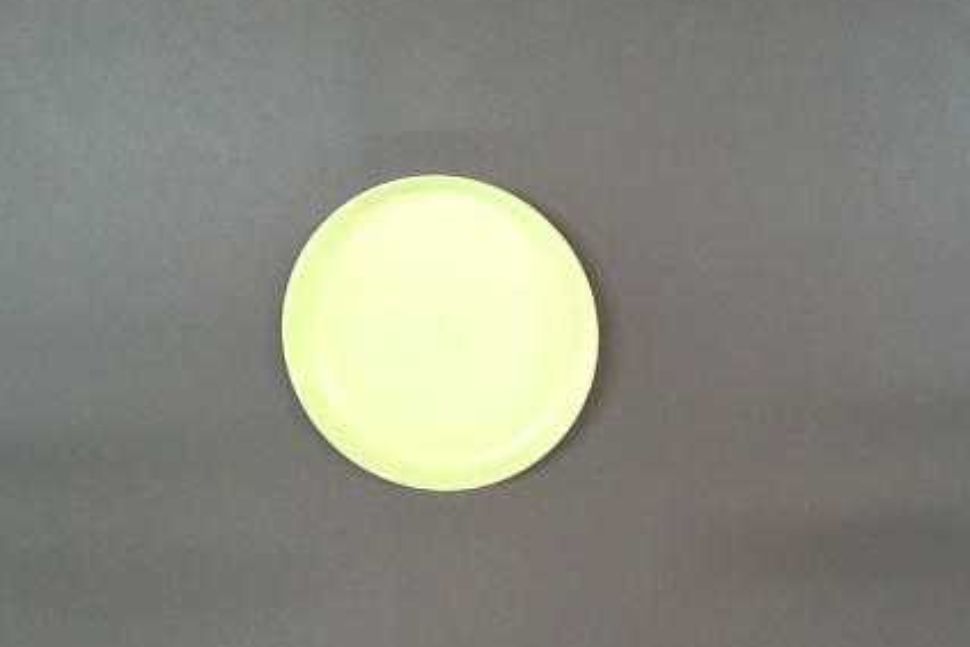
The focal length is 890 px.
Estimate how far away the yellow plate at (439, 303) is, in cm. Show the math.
True span ~ 18.4 cm
Opposite edges: (283, 333), (597, 333)
Span in pixels = 597 - 283 = 314 px
Depth = focal length * true span / span in pixels = 890 * 18.4 / 314 = 52.2 cm
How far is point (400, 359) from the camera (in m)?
0.531
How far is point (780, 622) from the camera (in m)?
0.572
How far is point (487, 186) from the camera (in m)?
0.503
